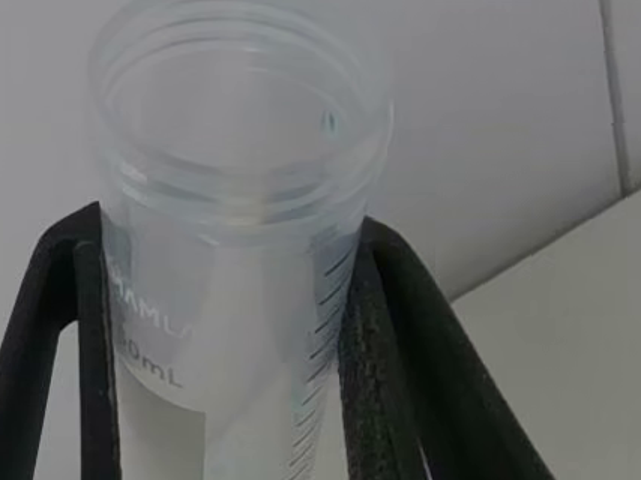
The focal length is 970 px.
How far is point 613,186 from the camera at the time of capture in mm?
517

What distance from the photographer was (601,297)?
47.5 centimetres

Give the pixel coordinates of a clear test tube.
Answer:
(239, 188)

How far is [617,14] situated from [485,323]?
15.0 centimetres

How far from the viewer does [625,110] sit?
19.37 inches

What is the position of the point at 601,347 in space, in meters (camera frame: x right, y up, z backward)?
(0.120, -0.048, -0.455)

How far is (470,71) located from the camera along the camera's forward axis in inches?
16.99

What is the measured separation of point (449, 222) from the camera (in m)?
0.472

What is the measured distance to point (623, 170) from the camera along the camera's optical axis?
516mm

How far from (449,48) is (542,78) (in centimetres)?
5.7

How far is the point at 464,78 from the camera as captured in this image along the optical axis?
0.432 m

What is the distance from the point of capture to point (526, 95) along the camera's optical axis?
0.455 metres

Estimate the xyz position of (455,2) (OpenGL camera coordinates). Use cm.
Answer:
(5.2, 9.5, -41.0)
